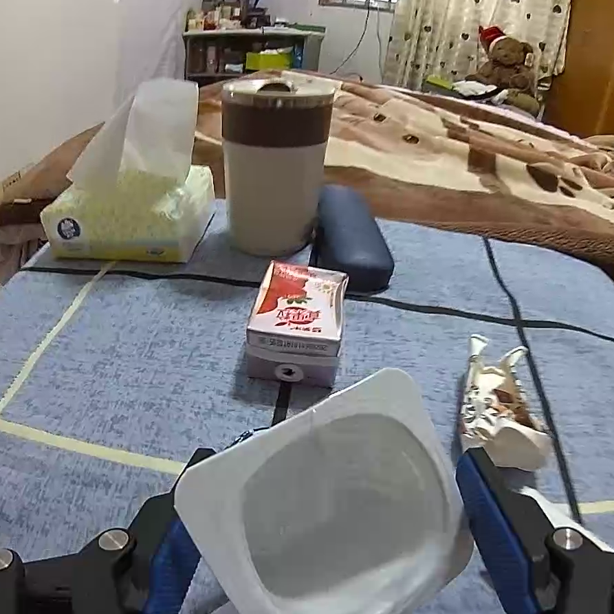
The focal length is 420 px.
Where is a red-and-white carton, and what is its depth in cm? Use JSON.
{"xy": [300, 320], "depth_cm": 22.7}
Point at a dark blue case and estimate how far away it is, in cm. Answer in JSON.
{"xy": [351, 247], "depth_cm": 31.6}
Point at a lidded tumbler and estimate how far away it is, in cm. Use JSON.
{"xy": [276, 172], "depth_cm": 28.8}
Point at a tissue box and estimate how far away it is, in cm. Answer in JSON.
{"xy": [128, 220], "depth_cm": 28.3}
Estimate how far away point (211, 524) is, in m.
0.076
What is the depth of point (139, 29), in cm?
136.2
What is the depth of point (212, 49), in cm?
185.2
